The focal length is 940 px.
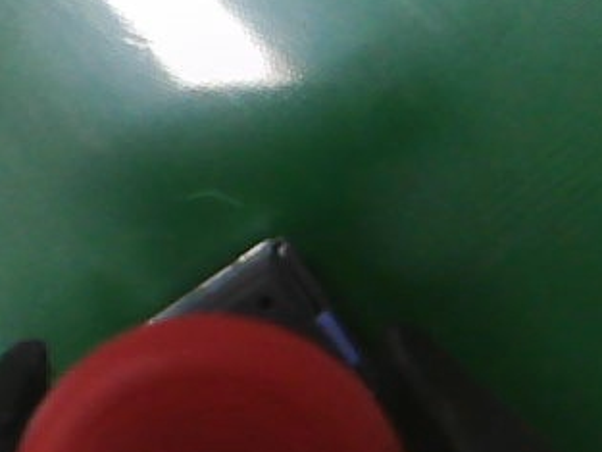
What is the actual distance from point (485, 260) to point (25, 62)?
3.40 inches

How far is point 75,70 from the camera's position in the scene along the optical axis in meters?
0.16

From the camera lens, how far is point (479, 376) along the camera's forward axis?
168 millimetres

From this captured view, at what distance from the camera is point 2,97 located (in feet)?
0.52

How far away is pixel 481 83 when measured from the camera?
0.532ft

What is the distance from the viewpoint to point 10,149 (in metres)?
0.16

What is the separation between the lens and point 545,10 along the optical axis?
16.1 cm

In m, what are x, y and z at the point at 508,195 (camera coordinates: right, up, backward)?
(0.035, 0.005, -0.164)

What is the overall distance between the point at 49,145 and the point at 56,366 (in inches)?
1.54

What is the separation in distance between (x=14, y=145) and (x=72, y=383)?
82 millimetres

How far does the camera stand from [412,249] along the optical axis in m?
0.17

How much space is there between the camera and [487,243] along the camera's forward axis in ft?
0.54

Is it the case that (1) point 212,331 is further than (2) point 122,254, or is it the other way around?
(2) point 122,254

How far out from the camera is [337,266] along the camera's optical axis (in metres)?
0.17

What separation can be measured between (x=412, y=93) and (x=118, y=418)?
94 millimetres

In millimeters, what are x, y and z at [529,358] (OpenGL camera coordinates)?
(39, -22, -168)

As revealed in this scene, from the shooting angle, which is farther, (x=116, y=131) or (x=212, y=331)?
(x=116, y=131)

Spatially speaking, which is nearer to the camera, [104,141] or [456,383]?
[456,383]

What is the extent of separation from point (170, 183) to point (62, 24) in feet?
0.11

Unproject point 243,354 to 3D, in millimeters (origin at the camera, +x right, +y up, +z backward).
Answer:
(-5, -12, -88)

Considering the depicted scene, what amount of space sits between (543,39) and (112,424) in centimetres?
10.8
